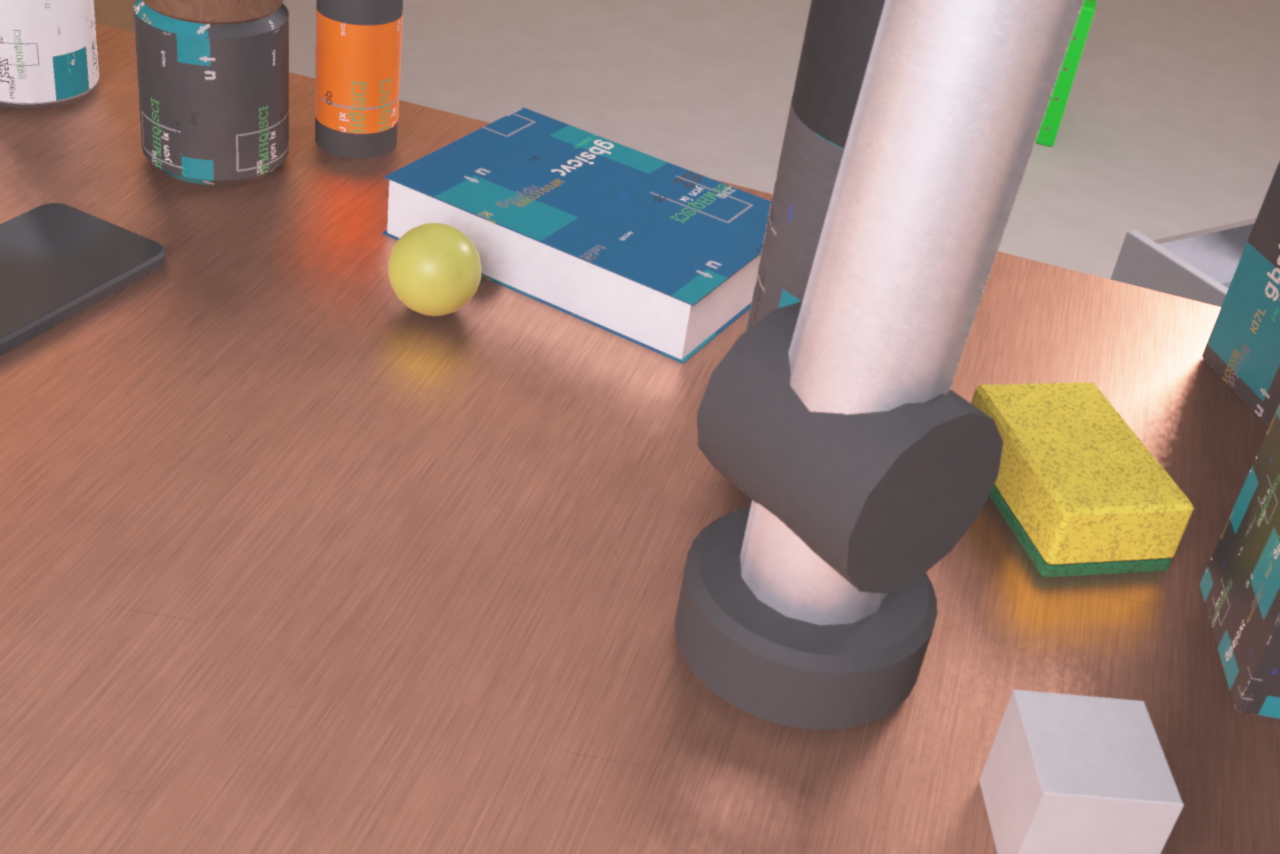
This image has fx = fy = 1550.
Input: If I'm looking through this camera, how far away is the book located at x=593, y=228? Reply in plain English.
Output: The estimated depth of the book located at x=593, y=228 from the camera is 74.8 cm.
Input: 100 cm: is the sponge located at x=1080, y=482 farther than that from the camera?
Output: No
Input: Find the depth of the block located at x=1078, y=778. Reply in plain English.
Output: The block located at x=1078, y=778 lies at roughly 47.3 cm from the camera.
Input: Under 200 cm from the camera, the point at x=657, y=286?
Output: Yes
Input: I want to know how far the sponge located at x=1080, y=482 is from the book located at x=593, y=228. Reply in plain English.
Output: The vector from the sponge located at x=1080, y=482 to the book located at x=593, y=228 has a length of 26.4 cm.
